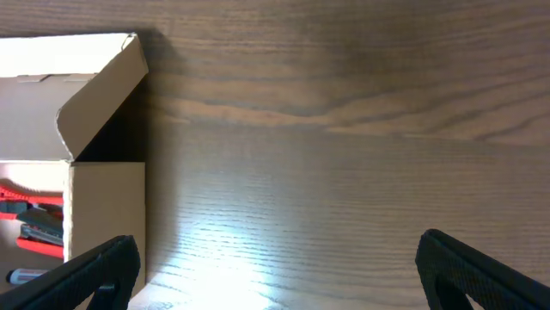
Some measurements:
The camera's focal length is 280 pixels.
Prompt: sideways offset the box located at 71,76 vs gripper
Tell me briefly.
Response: Estimate: 0.219 metres to the left.

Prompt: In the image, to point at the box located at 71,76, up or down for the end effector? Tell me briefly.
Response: Looks like up.

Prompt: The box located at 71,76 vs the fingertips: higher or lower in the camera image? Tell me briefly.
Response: The box located at 71,76 is higher in the camera image.

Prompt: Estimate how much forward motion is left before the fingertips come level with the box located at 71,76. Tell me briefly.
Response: Approx. 0.234 metres.

